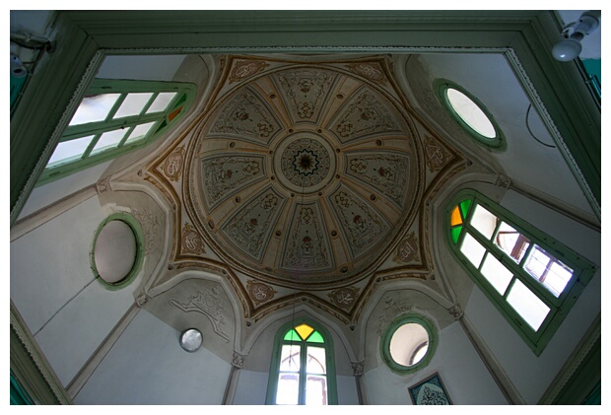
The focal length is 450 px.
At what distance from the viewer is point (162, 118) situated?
25.6 feet

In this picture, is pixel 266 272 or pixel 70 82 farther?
pixel 266 272

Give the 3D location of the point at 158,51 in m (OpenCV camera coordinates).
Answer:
(-1.47, -1.56, 4.52)

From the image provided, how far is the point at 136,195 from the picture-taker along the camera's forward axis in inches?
351

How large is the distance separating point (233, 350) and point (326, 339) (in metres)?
2.17

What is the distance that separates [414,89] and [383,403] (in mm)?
6016

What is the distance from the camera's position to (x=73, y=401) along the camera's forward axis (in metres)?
6.83

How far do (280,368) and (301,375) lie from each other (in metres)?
0.49

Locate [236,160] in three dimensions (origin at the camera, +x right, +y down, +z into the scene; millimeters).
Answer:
(-1881, -1281, 12242)

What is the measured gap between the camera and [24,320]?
598 cm

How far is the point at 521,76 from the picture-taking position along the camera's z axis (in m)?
4.55

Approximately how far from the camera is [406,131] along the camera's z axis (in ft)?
35.3

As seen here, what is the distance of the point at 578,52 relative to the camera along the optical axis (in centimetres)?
362

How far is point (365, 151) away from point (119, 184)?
21.3ft

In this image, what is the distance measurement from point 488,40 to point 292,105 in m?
7.91

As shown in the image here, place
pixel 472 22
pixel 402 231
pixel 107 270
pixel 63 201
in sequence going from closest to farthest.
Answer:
pixel 472 22, pixel 63 201, pixel 107 270, pixel 402 231

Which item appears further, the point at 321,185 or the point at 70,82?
the point at 321,185

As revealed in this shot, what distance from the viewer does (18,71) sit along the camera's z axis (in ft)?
12.6

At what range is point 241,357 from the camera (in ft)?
31.5

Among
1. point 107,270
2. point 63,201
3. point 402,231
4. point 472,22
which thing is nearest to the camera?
point 472,22

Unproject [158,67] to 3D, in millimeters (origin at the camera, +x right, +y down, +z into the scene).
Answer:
(-1977, -1878, 6066)

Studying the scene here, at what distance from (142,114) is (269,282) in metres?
5.94
